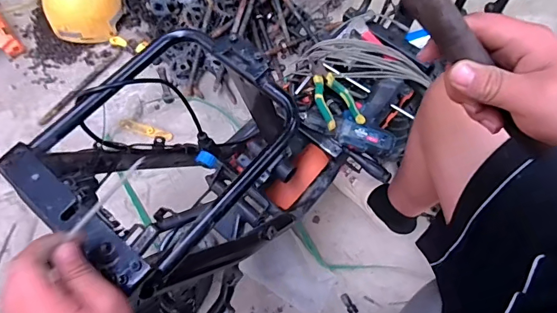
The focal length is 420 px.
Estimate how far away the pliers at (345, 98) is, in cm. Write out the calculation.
Edge pixels: (328, 69), (355, 122)
True span across the view ≈ 12.0 cm
Span in pixels = √((355 − 328)² + (122 − 69)²) = 59 px
Depth = focal length × true span / span in pixels = 420 × 12.0 / 59 = 85.4 cm
